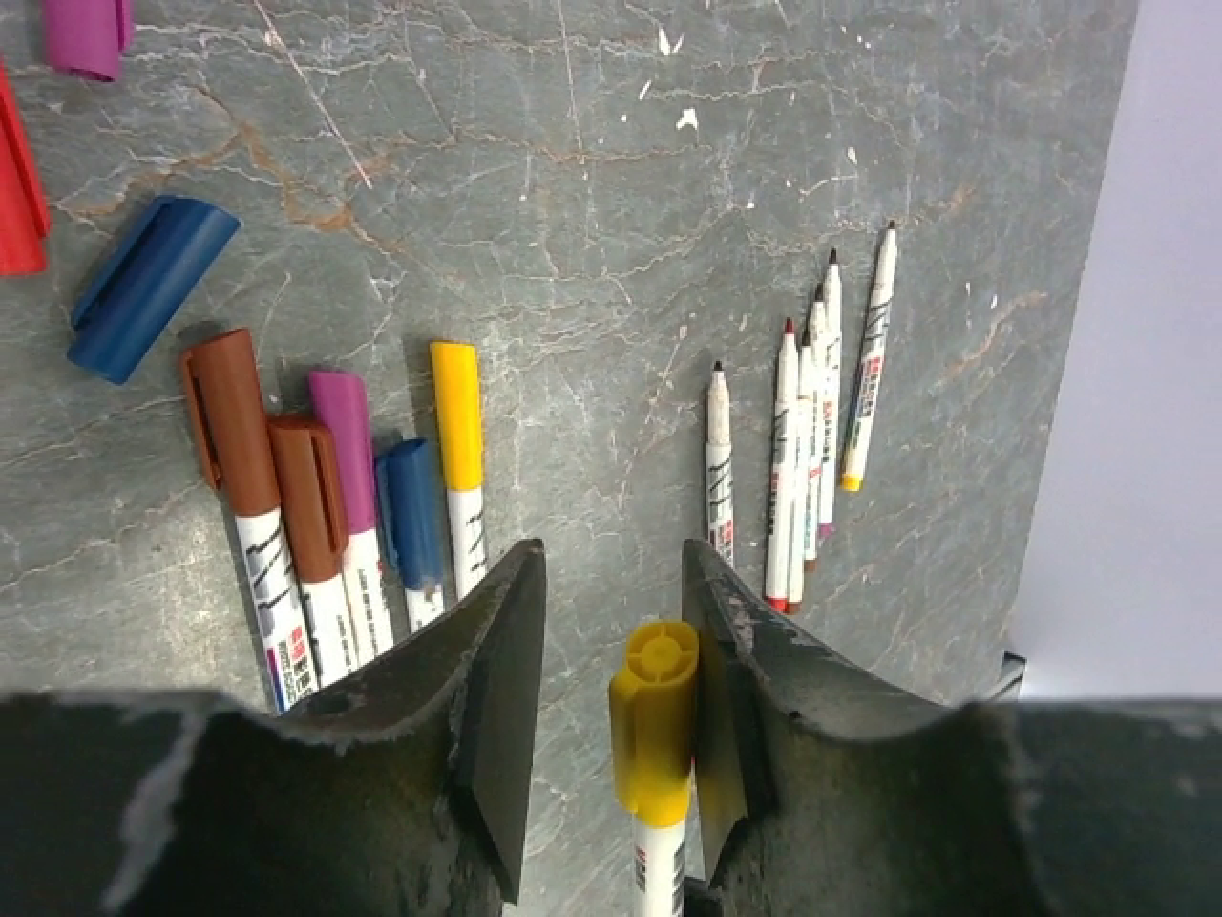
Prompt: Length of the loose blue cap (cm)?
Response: 4.0 cm

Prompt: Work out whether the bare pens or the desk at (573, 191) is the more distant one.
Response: the bare pens

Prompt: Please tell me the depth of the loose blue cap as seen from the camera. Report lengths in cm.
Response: 14.6 cm

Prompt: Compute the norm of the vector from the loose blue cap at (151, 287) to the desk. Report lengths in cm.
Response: 12.2 cm

